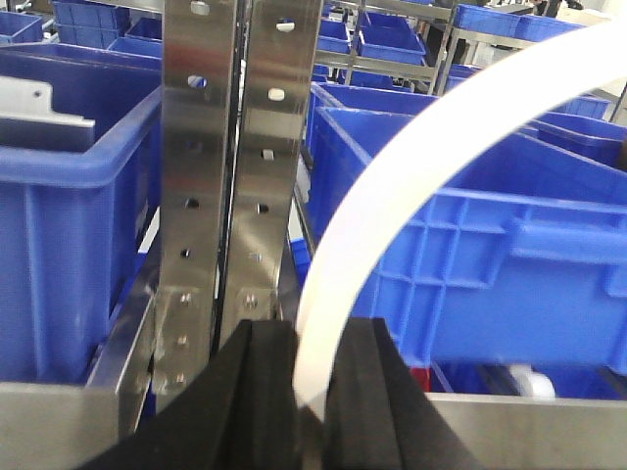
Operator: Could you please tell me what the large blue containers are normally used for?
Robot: They are normally used for holding, sorting and carrying items.
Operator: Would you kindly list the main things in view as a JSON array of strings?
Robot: ["blue bins", "metal frame", "curved white tube", "black gripper fingers"]
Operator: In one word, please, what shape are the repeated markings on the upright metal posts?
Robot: Oval
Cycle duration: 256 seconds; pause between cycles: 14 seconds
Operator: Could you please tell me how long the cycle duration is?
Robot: The cycle duration is 256 seconds.
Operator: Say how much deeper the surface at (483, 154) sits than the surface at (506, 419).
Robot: approx. 43.1 cm
